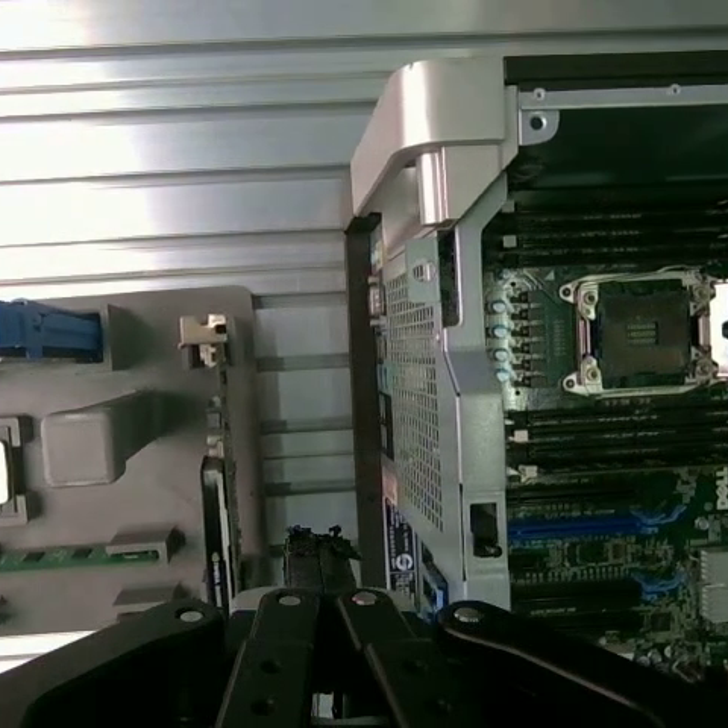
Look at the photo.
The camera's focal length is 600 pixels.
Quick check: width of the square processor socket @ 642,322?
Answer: 80 millimeters
